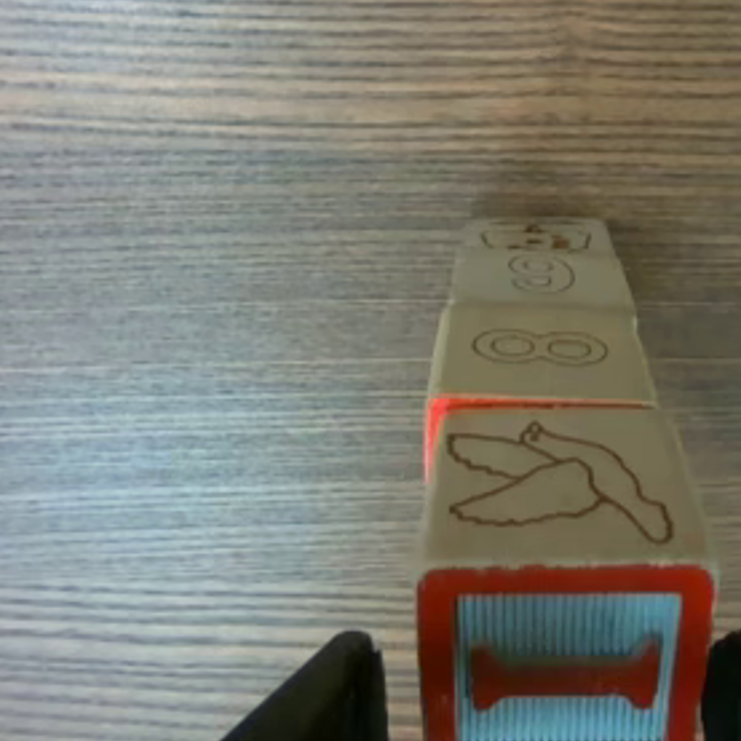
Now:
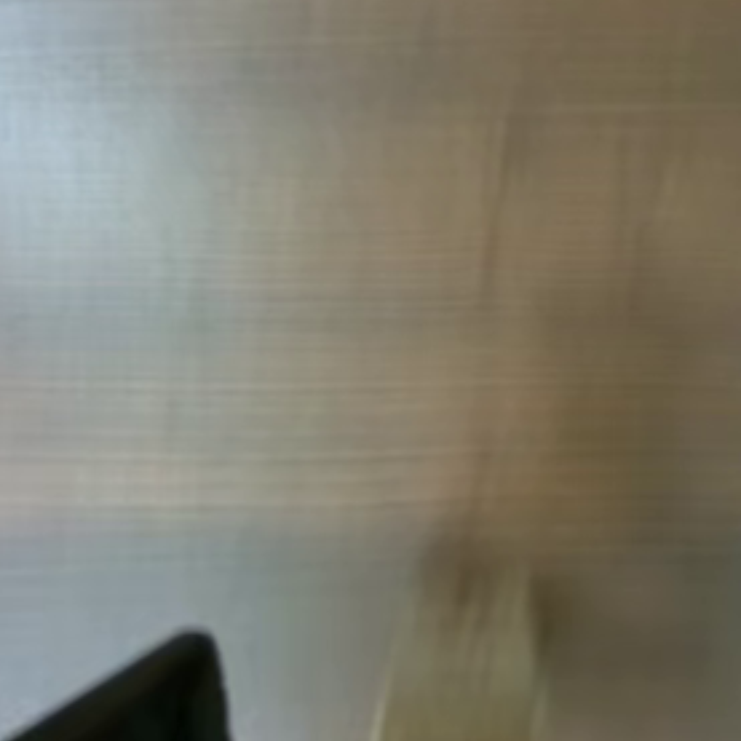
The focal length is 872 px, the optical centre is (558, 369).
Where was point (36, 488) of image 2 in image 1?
[37, 111]
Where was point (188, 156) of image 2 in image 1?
out of view
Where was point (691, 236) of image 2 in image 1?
out of view
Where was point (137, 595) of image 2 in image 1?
[164, 246]
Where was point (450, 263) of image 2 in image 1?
out of view
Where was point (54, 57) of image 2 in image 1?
out of view
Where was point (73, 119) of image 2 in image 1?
out of view
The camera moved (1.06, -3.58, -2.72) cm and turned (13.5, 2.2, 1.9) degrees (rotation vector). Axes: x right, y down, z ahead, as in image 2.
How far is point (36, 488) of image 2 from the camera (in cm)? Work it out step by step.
Same point in image 1: (37, 111)
Lens distortion: small
With the camera's turn undone = (37, 111) rotated by (-13.5, -2.2, -1.9) degrees = (7, 338)
Disparity in y = 338 - 488 = -150 px
Pixels from centre = 338 - 369 = -31 px
Depth = (focal length × move down - pixels from centre × move ahead) / disparity = (872 × (-3.58) - (-31) × (-2.72)) / (-150) = (-3121.76 - 84.32) / (-150) = -3206.08 / (-150) = 21.4 cm
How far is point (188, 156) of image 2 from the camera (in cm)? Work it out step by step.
Same point in image 1: out of view, so can't triangulate
Depth by eye ≈ 19.4 cm
